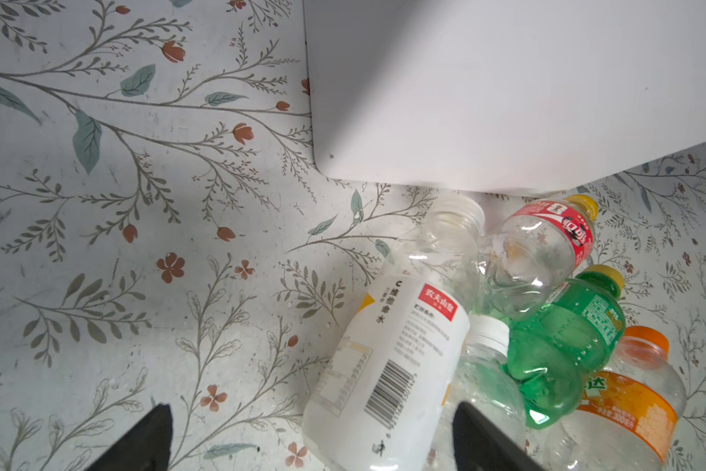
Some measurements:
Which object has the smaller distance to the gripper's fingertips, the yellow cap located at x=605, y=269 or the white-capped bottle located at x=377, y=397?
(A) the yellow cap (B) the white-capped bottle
B
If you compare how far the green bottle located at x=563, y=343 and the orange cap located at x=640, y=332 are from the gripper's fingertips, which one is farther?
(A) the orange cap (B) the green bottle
A
